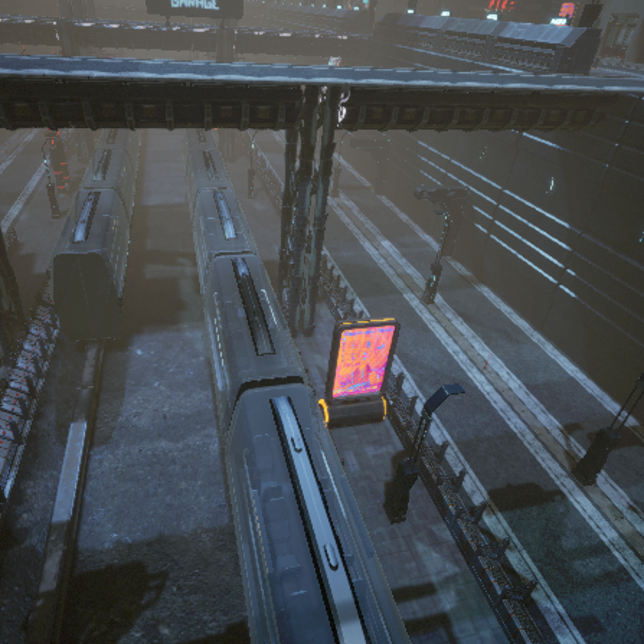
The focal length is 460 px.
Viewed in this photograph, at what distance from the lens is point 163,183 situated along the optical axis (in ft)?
140

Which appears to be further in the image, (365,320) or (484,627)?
(365,320)

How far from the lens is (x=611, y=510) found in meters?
17.4

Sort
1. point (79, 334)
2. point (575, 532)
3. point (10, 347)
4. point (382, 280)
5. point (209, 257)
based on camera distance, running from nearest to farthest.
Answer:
point (575, 532) < point (10, 347) < point (79, 334) < point (209, 257) < point (382, 280)

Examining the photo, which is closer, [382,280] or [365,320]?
[365,320]

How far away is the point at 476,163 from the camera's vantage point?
2955 cm

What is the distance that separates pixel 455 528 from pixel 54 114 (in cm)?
1883

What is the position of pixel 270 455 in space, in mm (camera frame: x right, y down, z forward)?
(-1505, 3674, 13019)

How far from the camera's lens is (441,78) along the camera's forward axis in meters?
18.4

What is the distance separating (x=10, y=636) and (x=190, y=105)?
1694cm

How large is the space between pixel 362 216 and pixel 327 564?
3129cm

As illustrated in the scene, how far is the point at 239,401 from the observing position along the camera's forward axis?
1347 cm

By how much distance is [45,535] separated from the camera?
15.0 meters

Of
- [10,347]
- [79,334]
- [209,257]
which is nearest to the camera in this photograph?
[10,347]

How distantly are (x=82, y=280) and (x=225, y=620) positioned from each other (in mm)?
14368

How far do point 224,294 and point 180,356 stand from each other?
561 cm

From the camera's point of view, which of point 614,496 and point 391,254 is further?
point 391,254

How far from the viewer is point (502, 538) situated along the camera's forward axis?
16.1 metres

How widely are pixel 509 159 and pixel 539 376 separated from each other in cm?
1246

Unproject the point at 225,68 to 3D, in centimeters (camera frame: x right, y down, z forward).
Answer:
(-368, -961, 1656)

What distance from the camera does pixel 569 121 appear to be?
66.0ft

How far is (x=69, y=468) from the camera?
16.3 meters

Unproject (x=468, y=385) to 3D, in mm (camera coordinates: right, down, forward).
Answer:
(6607, 2794, 22008)
